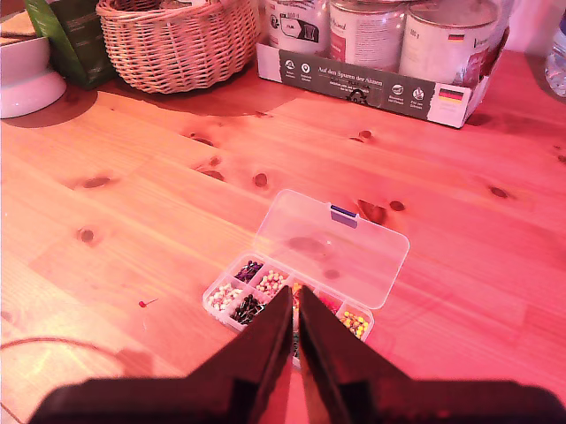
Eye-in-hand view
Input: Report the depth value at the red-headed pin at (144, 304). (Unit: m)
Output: The camera is 0.296 m from the red-headed pin at (144, 304).
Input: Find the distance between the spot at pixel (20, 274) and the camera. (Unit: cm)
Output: The depth is 32.2 cm.
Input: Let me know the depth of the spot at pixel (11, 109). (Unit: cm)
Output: Maybe 48.7 cm.
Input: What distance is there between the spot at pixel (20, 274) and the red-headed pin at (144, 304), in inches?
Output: Just about 4.5 in.
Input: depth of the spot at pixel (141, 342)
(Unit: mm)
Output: The camera is 275 mm from the spot at pixel (141, 342).
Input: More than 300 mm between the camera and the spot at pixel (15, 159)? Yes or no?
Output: Yes.
